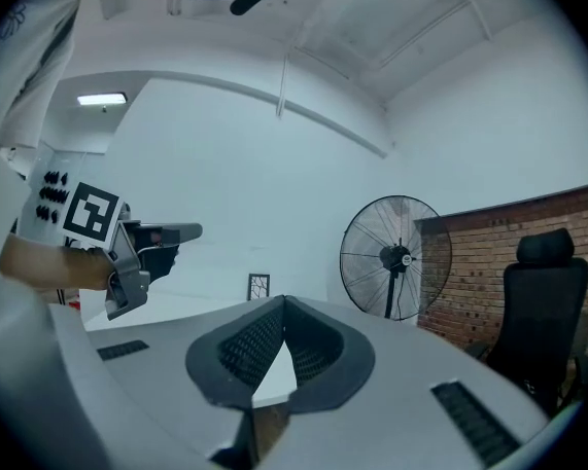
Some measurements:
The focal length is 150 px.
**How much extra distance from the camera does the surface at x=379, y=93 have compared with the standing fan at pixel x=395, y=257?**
around 558 millimeters

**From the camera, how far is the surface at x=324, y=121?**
around 1109 millimeters

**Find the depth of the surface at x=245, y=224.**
around 812 millimeters

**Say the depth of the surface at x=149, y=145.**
around 575 millimeters

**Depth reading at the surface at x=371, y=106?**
around 1432 millimeters

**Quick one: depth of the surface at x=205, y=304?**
around 624 millimeters

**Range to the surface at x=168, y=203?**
around 637 millimeters

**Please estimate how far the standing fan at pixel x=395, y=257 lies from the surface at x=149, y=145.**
around 1556 millimeters

